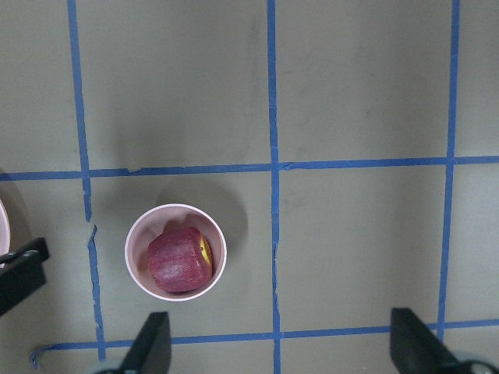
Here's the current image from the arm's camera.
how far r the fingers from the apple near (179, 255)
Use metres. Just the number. 0.278
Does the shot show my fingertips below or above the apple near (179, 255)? below
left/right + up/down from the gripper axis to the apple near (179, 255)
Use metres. left: 0.097, down: 0.047
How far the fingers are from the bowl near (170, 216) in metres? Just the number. 0.327
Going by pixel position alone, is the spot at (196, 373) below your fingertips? yes
